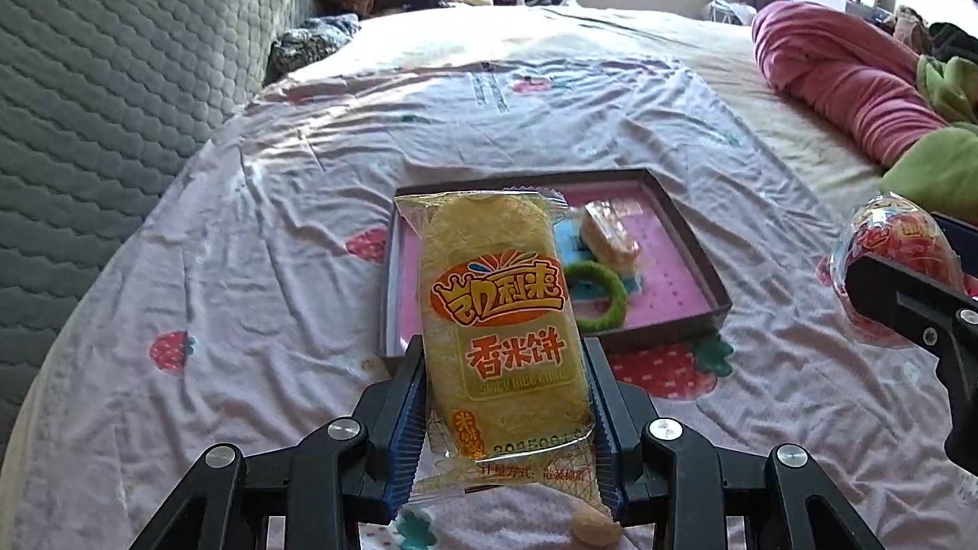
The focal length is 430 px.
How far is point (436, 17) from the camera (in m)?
1.347
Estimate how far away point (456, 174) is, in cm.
53.2
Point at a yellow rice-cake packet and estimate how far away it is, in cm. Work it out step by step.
Location: (502, 345)
Opposite edges: (425, 355), (578, 335)
Span in the image = √((578 − 425)² + (355 − 335)²) = 154 px
Real span ≈ 3.8 cm
Depth = focal length × real span ÷ span in the image = 430 × 3.8 ÷ 154 = 10.6 cm
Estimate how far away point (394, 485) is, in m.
0.070
